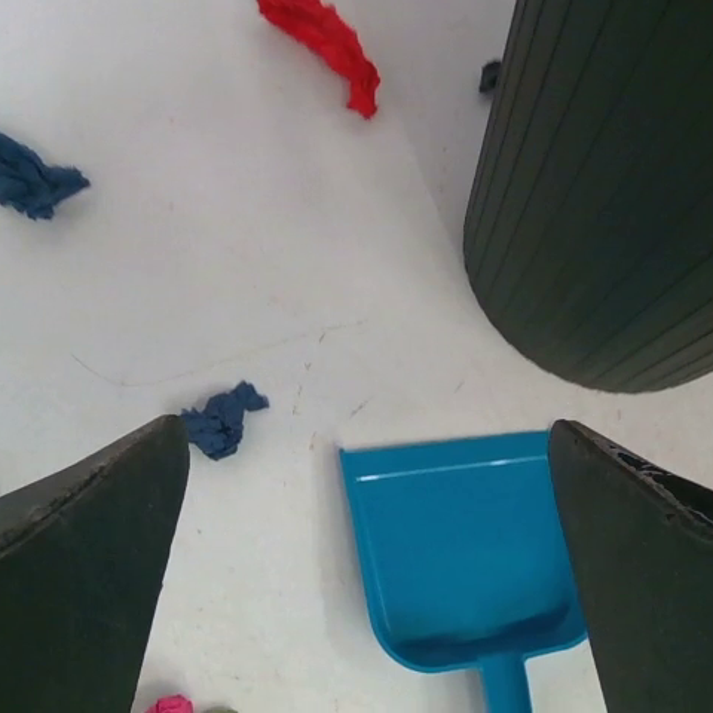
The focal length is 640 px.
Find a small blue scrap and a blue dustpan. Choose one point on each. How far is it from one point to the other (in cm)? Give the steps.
Small blue scrap: at (223, 419), depth ≈ 33.6 cm
Blue dustpan: at (465, 550), depth ≈ 33.1 cm
Offset in the image plane ≈ 14.4 cm
Depth offset = 33.6 − 33.1 = 0.5 cm
Distance = √(offset in the image plane² + depth offset²) = √(14.4² + 0.5²) = 14.4 cm
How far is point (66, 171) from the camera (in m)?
0.378
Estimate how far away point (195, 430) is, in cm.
32.9
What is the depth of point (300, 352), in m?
0.365
